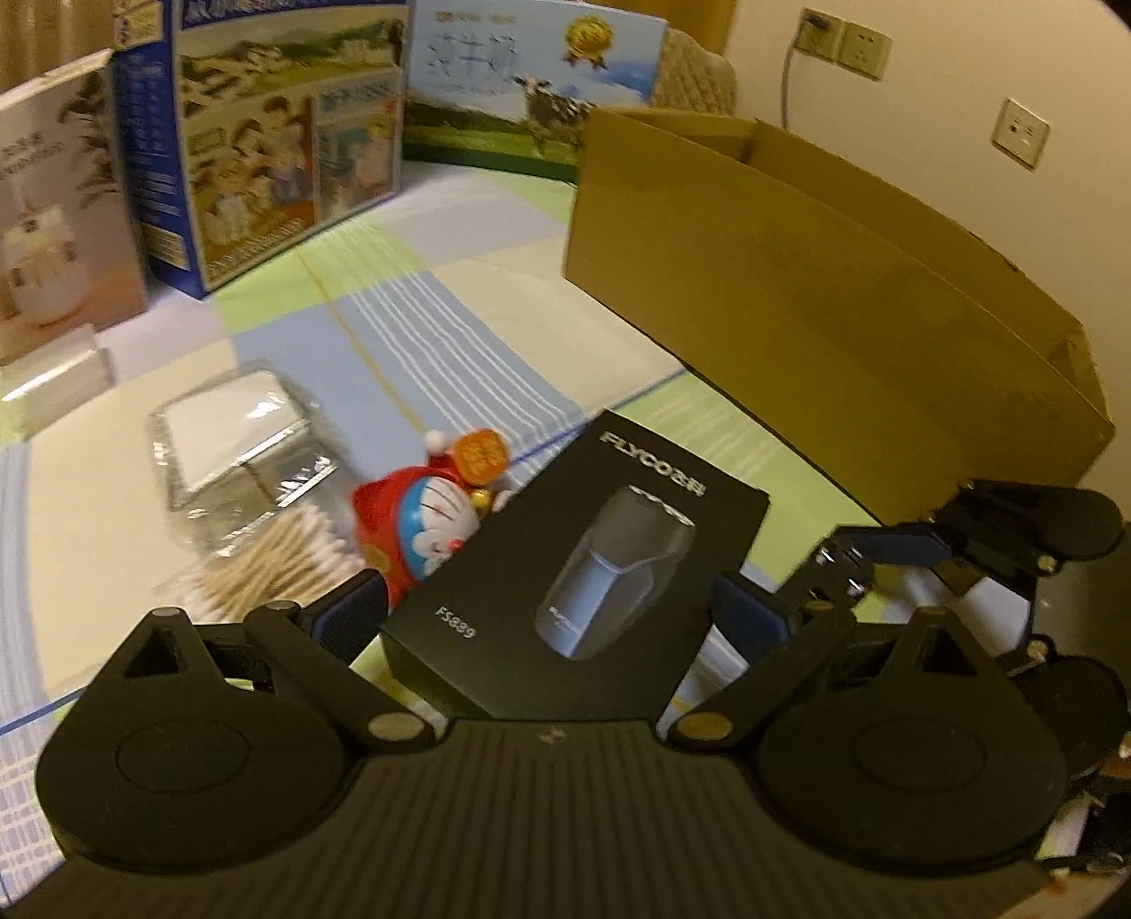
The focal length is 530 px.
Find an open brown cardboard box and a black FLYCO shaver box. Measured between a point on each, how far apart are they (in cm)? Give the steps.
Open brown cardboard box: pixel (835, 312), depth ≈ 21.6 cm
Black FLYCO shaver box: pixel (580, 580), depth ≈ 15.2 cm
Gap in the image plane ≈ 16.1 cm
Depth gap = 21.6 − 15.2 = 6.4 cm
Distance = √(gap in the image plane² + depth gap²) = √(16.1² + 6.4²) = 17.3 cm
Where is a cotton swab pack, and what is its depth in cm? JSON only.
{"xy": [276, 566], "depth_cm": 16.5}
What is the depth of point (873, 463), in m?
0.23
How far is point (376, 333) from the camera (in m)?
0.29
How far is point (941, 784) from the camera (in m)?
0.04
